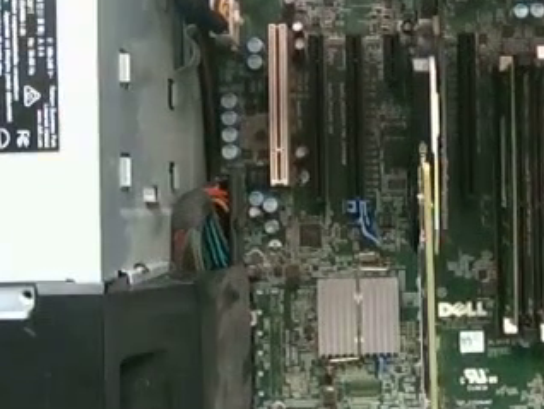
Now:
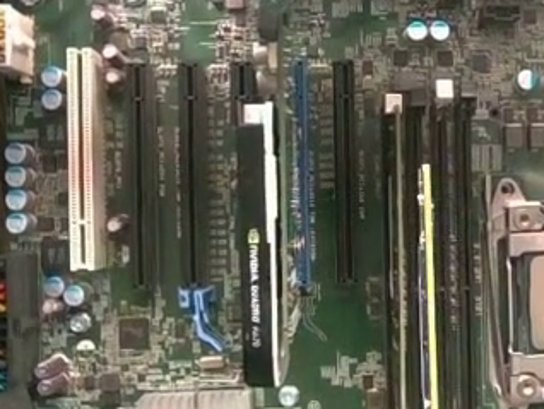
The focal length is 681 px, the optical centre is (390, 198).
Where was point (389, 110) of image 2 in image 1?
[502, 68]
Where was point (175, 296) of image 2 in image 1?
[340, 208]
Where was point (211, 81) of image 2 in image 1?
[366, 49]
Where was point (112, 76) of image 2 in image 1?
[299, 44]
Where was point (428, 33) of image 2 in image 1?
[529, 12]
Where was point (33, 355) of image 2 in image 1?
[242, 247]
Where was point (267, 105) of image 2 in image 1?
[431, 58]
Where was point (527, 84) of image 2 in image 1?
out of view
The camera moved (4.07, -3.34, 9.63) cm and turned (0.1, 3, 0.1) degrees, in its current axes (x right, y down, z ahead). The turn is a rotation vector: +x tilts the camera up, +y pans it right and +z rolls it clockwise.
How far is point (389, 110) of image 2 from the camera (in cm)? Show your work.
Same point in image 1: (502, 68)
Lens distortion: small
With the camera's turn undone = (502, 68) rotated by (-0.1, -3, -0.1) degrees = (465, 70)
Disparity in x = 465 - 389 = 76 px
Pixels from centre = 465 - 390 = 75 px
Depth = (focal length * move right - pixels from centre * move ahead) / disparity = (681 * 4.07 - 75 * 9.63) / 76 = (2771.67 - 722.25) / 76 = 2049.42 / 76 = 27.0 cm
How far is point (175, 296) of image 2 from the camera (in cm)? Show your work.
Same point in image 1: (340, 208)
Lens distortion: small
With the camera's turn undone = (340, 208) rotated by (-0.1, -3, -0.1) degrees = (304, 209)
Disparity in x = 304 - 175 = 129 px
Pixels from centre = 304 - 390 = -86 px
Depth = (focal length * move right - pixels from centre * move ahead) / disparity = (681 * 4.07 - (-86) * 9.63) / 129 = (2771.67 - (-828.18)) / 129 = 3599.85 / 129 = 27.9 cm
